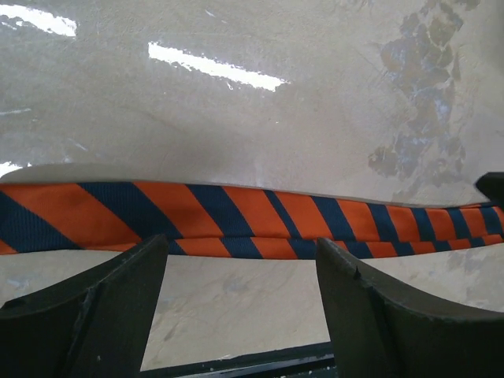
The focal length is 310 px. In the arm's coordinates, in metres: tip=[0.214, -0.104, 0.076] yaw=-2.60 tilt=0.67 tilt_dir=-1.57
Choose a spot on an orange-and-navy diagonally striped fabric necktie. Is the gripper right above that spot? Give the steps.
Orange-and-navy diagonally striped fabric necktie: pixel (214, 220)
Where the gripper would land: (209, 205)
Gap right in the image ≈ 0.003 m
Gap up in the image ≈ -0.011 m
Image right, in the arm's axes = (cos(yaw), sin(yaw)) = (cos(-2.60), sin(-2.60)) = (-0.857, -0.516)
Image up, in the arm's axes = (-sin(yaw), cos(yaw)) = (0.516, -0.857)
Move = gap right × image right + gap up × image up = 0.003 × (-0.857, -0.516) + (-0.011) × (0.516, -0.857) = (-0.008, 0.008) m
New position = tip + move = (0.214, -0.104) + (-0.008, 0.008) = (0.206, -0.096) m
Distance to move = √((-0.008)² + 0.008²) = 0.011 m
Lined up (within 0.02 m)? 0.011 < 0.02, so yes
